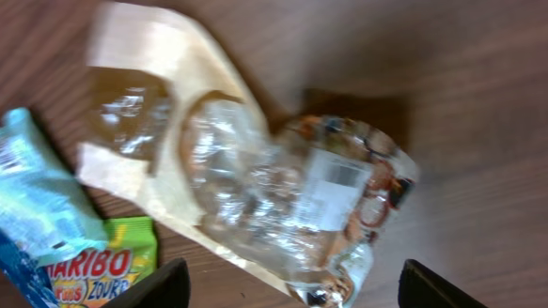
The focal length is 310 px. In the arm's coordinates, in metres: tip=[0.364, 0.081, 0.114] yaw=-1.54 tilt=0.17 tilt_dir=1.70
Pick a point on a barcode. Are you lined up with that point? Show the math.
Barcode: pixel (337, 171)
Going straight down, the gripper lands at: (319, 162)
Error right in the image ~ 0.010 m
Error up in the image ~ -0.004 m
Image right, in the arm's axes = (cos(yaw), sin(yaw)) = (cos(-1.54), sin(-1.54)) = (0.031, -1.000)
Image up, in the arm's axes = (-sin(yaw), cos(yaw)) = (1.000, 0.031)
Move = error right * image right + error up * image up = 0.010 * (0.031, -1.000) + (-0.004) * (1.000, 0.031) = (-0.004, -0.010) m
New position = tip + move = (0.364, 0.081) + (-0.004, -0.010) = (0.360, 0.071) m
Length of the move = sqrt((-0.004)**2 + (-0.010)**2) = 0.011 m
Lined up (within 0.02 m)? 0.011 < 0.02, so yes
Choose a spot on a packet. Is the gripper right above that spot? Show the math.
Packet: pixel (98, 275)
Going straight down, the gripper lands at: (319, 162)
Error right in the image ~ -0.186 m
Error up in the image ~ -0.124 m
Image right, in the arm's axes = (cos(yaw), sin(yaw)) = (cos(-1.54), sin(-1.54)) = (0.031, -1.000)
Image up, in the arm's axes = (-sin(yaw), cos(yaw)) = (1.000, 0.031)
Move = error right * image right + error up * image up = -0.186 * (0.031, -1.000) + (-0.124) * (1.000, 0.031) = (-0.130, 0.182) m
New position = tip + move = (0.364, 0.081) + (-0.130, 0.182) = (0.234, 0.263) m
Length of the move = sqrt((-0.130)**2 + 0.182**2) = 0.224 m
Lined up (within 0.02 m)? 0.224 >= 0.02, so no
